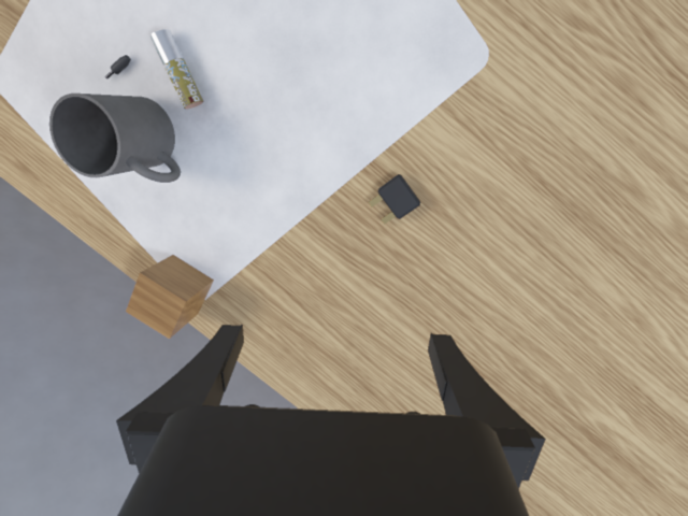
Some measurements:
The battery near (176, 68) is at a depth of 37.7cm.
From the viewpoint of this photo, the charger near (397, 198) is 38.2cm away.
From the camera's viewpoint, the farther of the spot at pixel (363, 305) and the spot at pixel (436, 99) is the spot at pixel (363, 305).
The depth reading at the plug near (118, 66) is 39.9cm.
